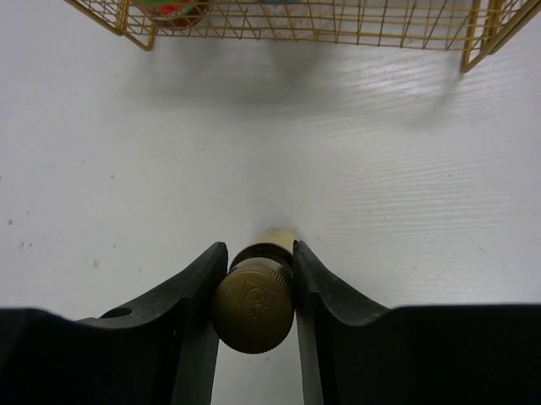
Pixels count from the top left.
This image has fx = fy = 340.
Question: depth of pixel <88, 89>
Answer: Roughly 30.3 centimetres.

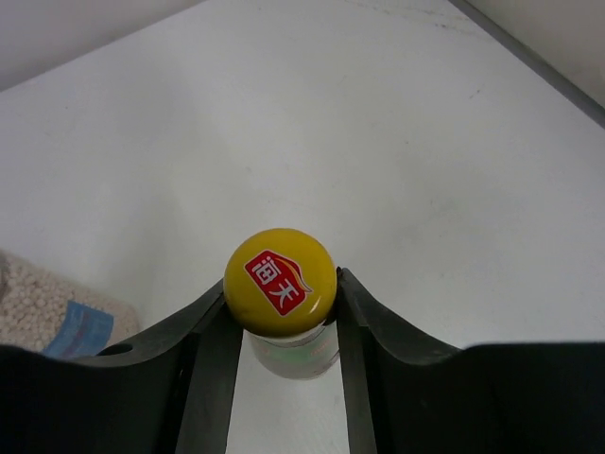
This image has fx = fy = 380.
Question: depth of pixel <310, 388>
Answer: Roughly 26.8 centimetres.

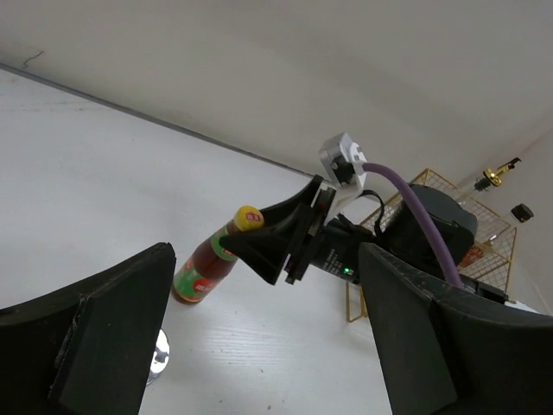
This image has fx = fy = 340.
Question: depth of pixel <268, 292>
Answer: Roughly 56.4 centimetres.

